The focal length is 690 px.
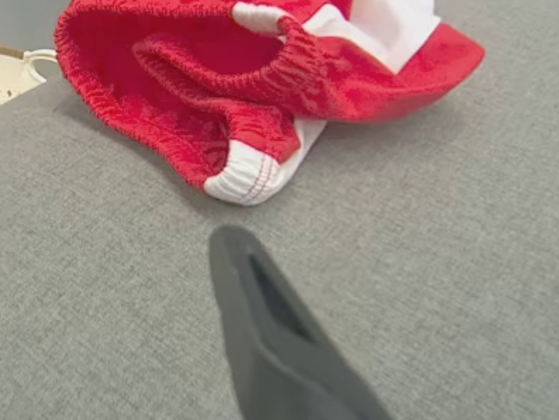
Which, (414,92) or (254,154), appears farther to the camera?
(414,92)

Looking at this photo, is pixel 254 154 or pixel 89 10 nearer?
pixel 254 154

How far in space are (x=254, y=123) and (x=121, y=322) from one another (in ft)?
0.29

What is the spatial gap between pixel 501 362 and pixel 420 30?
0.14 meters

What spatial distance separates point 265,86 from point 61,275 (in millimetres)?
103

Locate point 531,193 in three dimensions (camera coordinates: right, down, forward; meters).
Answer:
(0.094, -0.007, 0.295)

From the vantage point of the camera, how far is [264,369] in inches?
3.29

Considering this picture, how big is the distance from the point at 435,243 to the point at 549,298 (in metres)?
0.04

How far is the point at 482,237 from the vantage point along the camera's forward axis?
27.1 cm

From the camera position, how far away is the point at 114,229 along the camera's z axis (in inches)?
9.85

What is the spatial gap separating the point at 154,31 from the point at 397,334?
153mm

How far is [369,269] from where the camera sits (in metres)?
0.25

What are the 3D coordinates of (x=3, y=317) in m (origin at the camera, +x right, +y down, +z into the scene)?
(-0.090, 0.036, 0.218)

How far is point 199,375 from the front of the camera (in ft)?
0.70

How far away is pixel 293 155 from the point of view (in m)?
0.27

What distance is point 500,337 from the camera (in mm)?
238

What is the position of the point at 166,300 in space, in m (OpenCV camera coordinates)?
(-0.037, 0.030, 0.230)

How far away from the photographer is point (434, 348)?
0.23 m

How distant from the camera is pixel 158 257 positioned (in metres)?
0.24

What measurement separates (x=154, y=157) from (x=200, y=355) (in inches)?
3.81
